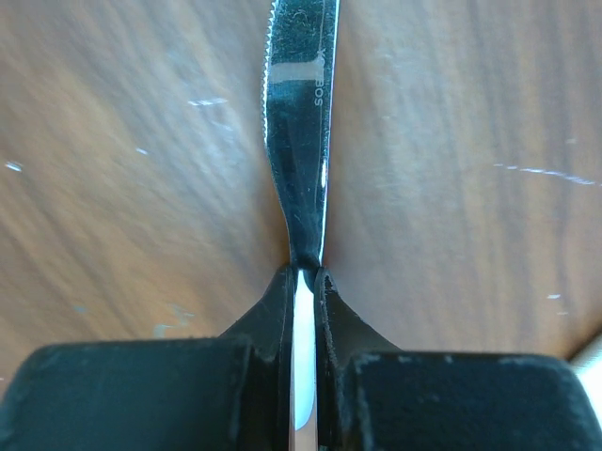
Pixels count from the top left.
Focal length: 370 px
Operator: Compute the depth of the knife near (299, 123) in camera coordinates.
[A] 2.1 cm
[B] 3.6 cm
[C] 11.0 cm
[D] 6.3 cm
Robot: C
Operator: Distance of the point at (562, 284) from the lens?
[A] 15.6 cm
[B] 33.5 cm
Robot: A
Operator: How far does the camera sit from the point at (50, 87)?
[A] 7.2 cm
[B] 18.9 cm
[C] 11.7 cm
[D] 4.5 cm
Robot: C
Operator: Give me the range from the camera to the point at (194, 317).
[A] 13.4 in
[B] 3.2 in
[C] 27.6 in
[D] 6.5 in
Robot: D
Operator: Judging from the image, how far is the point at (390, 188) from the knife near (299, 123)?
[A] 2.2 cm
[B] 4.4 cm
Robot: B
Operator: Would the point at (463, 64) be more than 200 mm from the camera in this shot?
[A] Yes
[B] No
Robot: B
